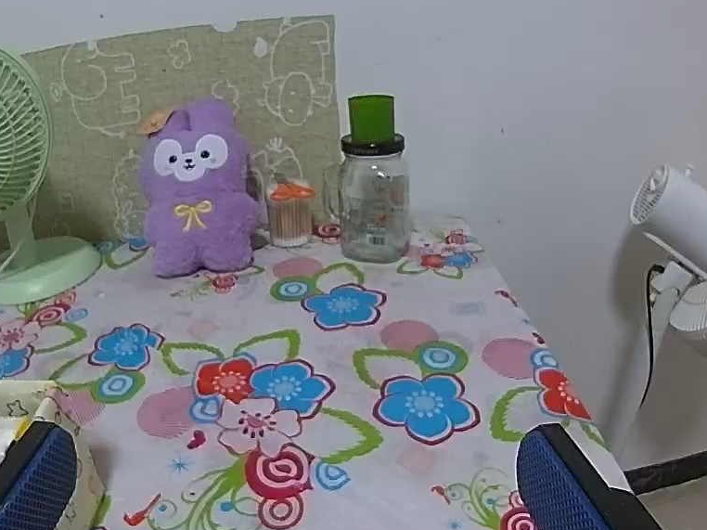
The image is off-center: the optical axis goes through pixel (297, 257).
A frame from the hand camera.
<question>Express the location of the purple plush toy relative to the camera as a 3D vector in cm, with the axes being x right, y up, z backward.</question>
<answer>[-11.9, 12.4, -66.4]</answer>
